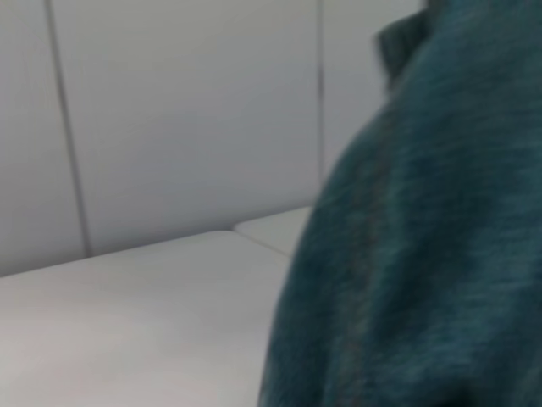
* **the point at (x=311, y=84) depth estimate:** 774 mm
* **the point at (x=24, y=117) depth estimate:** 569 mm
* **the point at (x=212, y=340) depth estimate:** 444 mm
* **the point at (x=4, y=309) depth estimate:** 513 mm
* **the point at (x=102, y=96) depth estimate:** 608 mm
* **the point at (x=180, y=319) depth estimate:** 485 mm
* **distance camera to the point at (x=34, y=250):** 621 mm
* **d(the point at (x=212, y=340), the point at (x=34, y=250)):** 301 mm
